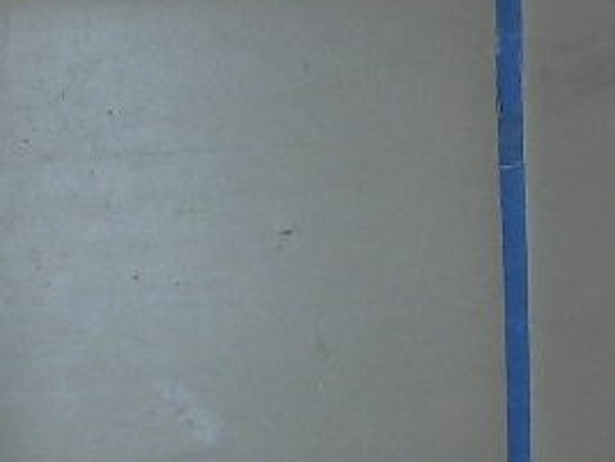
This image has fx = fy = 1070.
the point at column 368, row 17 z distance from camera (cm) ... 41
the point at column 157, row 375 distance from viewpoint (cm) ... 48
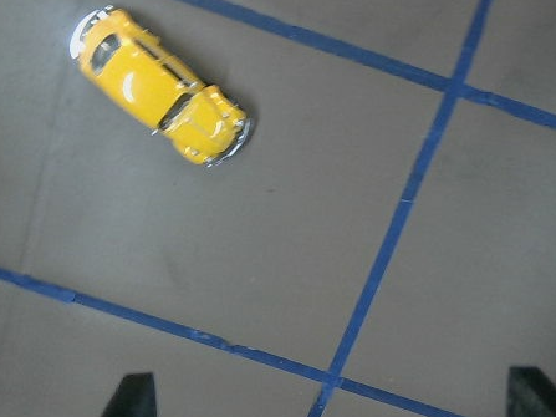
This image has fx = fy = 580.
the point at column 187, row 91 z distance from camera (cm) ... 36
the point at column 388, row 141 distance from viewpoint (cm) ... 40
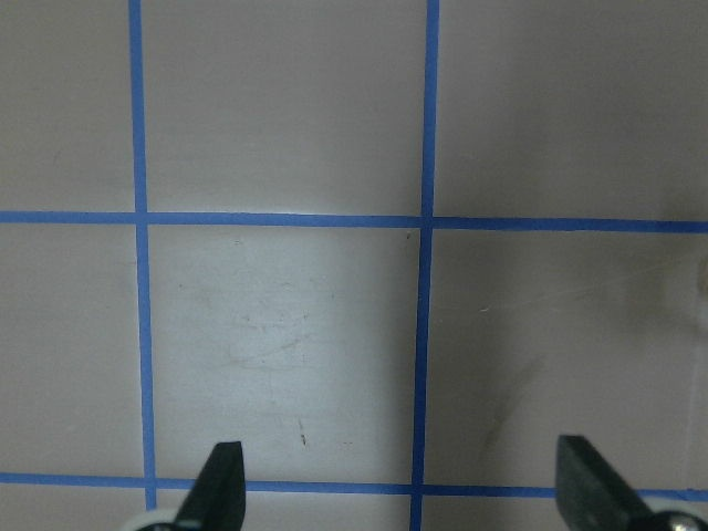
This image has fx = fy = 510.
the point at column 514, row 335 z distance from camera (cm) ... 44
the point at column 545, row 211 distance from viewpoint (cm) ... 43
